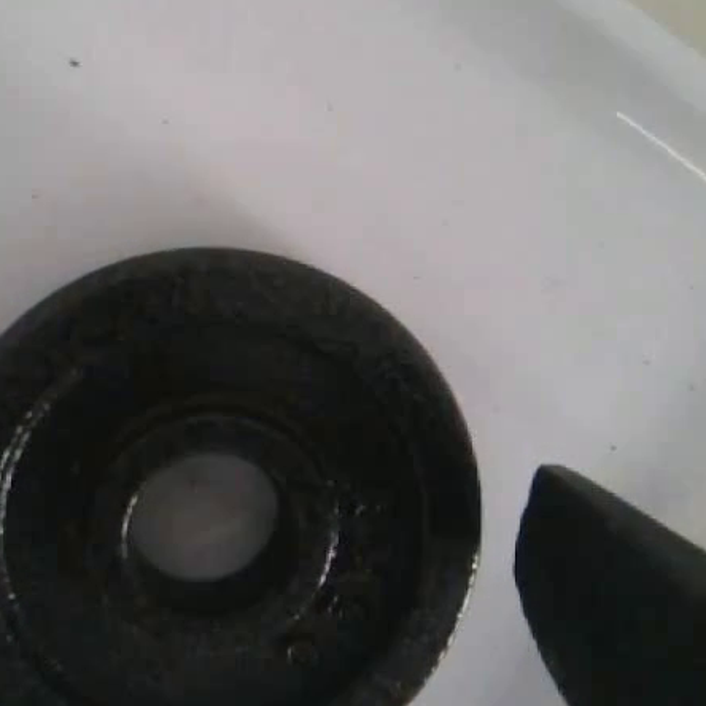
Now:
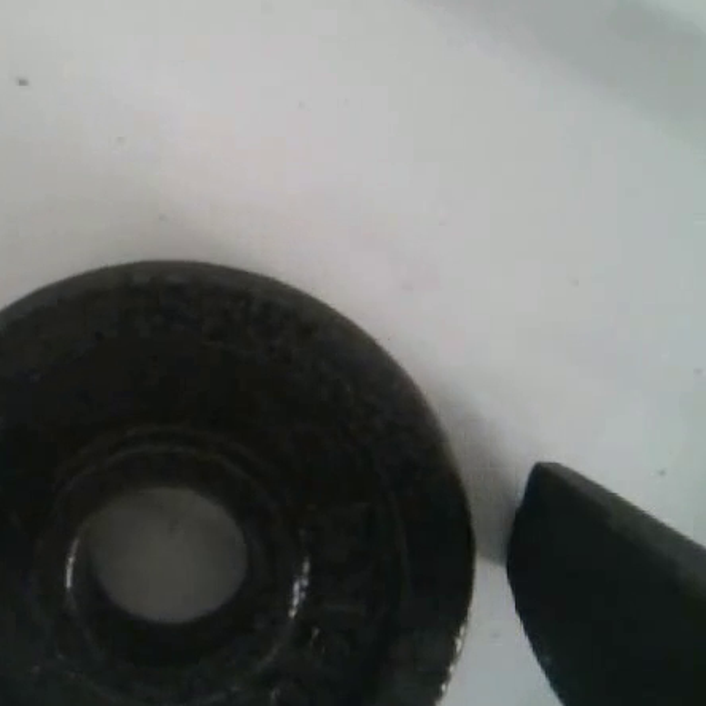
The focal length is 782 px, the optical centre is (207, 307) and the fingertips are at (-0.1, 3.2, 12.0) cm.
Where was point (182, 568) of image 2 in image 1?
[214, 532]
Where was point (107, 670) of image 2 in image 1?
[149, 621]
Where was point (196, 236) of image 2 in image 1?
[227, 220]
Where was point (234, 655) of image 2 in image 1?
[264, 613]
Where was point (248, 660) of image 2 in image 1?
[279, 617]
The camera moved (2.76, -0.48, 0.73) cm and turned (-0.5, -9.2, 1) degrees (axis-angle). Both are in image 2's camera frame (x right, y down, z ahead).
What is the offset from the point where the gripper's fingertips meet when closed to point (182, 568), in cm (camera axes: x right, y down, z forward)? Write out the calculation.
In image 1: (214, 532)
Lens distortion: small
Without the rotation = (214, 532) rotated by (0.5, 9.2, -1) degrees = (345, 527)
Parallax in x = 345 - 182 = 163 px
Pixels from centre = 345 - 207 = 138 px
Depth = (focal length * move right - pixels from centre * move ahead) / parallax = (782 * 2.76 - 138 * 0.73) / 163 = (2158.32 - 100.74) / 163 = 2057.58 / 163 = 12.6 cm
Right of the camera = (x - centre x) * depth / focal length = (182 - 207) * 12.6 / 782 = -0.4 cm
Down from the camera = (y - centre y) * depth / focal length = (568 - 307) * 12.6 / 782 = 4.2 cm
Offset = (right, down, depth) - fingertips = (-0.4, 4.2, 12.6) - (-0.1, 3.2, 12.0) = (-0.3, 1.0, 0.6) cm
Between the fingers? maybe
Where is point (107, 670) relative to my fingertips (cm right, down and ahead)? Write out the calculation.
In image 1: (149, 621)
Lens distortion: small
Without the rotation = (149, 621) rotated by (0.5, 9.2, -1) degrees = (280, 613)
Parallax in x = 280 - 107 = 173 px
Pixels from centre = 280 - 207 = 73 px
Depth = (focal length * move right - pixels from centre * move ahead) / parallax = (782 * 2.76 - 73 * 0.73) / 173 = (2158.32 - 53.29) / 173 = 2105.03 / 173 = 12.2 cm
Right of the camera = (x - centre x) * depth / focal length = (107 - 207) * 12.2 / 782 = -1.6 cm
Down from the camera = (y - centre y) * depth / focal length = (670 - 307) * 12.2 / 782 = 5.7 cm
Offset = (right, down, depth) - fingertips = (-1.6, 5.7, 12.2) - (-0.1, 3.2, 12.0) = (-1.5, 2.5, 0.2) cm
Between the fingers? no
